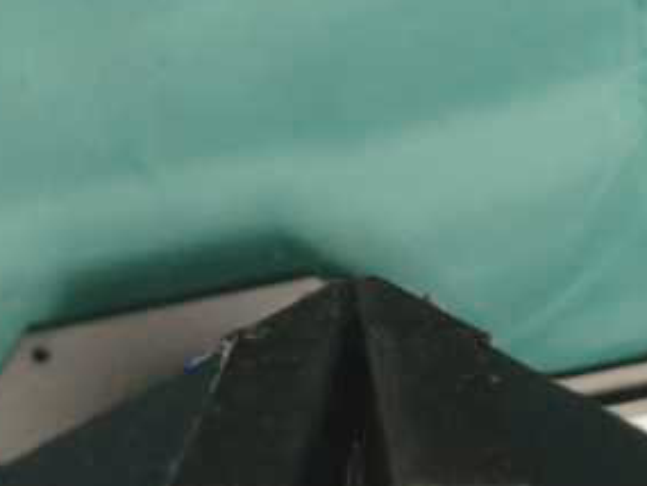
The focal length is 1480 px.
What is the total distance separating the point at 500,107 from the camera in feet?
1.304

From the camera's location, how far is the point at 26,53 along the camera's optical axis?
1.247ft

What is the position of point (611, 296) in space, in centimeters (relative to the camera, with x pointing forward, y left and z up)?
(42.3, -8.3, -1.5)

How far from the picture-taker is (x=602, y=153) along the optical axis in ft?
1.330

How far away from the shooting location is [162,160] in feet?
1.294

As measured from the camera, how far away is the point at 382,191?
0.404m

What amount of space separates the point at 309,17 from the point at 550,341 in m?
0.119

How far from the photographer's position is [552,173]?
406 millimetres

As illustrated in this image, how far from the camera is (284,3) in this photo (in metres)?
0.381

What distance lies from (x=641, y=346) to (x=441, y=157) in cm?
8.6

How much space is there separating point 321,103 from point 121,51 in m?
0.054

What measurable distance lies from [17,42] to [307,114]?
7.7 cm

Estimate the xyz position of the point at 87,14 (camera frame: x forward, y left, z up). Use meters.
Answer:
(0.378, 0.060, 0.058)

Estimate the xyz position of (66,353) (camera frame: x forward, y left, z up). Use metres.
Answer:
(0.399, 0.069, -0.030)

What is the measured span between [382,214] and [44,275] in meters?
0.094

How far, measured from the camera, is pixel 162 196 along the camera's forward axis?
39.8 cm

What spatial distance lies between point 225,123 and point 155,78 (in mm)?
22

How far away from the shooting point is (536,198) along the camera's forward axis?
40.9 centimetres
